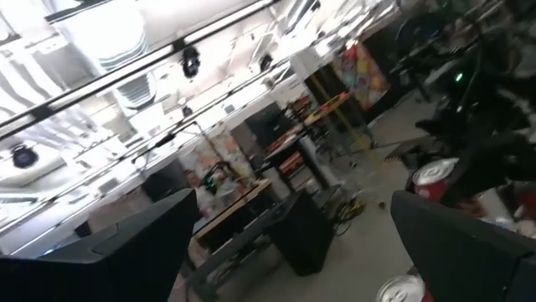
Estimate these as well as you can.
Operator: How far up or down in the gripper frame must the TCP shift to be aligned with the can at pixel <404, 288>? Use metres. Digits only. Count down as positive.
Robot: 0.188
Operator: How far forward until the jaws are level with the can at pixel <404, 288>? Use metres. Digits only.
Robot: 0.134
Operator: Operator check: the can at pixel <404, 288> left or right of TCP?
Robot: right
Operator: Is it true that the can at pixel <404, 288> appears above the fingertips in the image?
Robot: no
